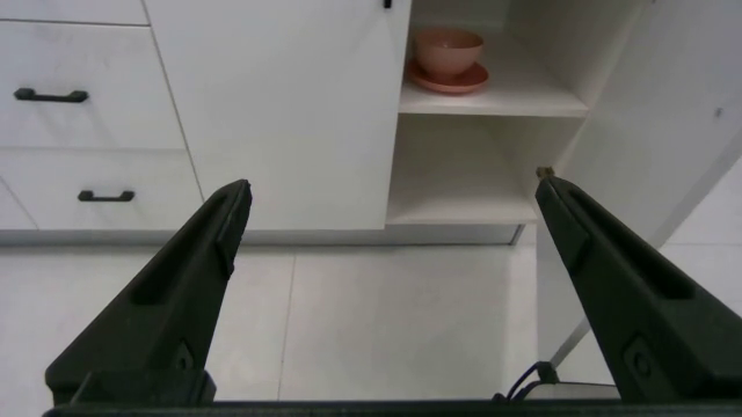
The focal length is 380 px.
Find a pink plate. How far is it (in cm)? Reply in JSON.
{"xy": [465, 82], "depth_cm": 75.1}
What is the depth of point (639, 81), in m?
0.61
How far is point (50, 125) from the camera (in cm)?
66.2
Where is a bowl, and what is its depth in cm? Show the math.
Location: (442, 65)
Opposite edges: (415, 53), (479, 53)
Apparent size = 479 − 415 = 64 px
Real size ≈ 12.4 cm
Depth = focal length × real size / apparent size = 380 × 12.4 / 64 = 73.6 cm
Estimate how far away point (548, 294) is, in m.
0.89
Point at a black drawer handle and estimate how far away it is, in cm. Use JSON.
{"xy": [24, 94], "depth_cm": 61.1}
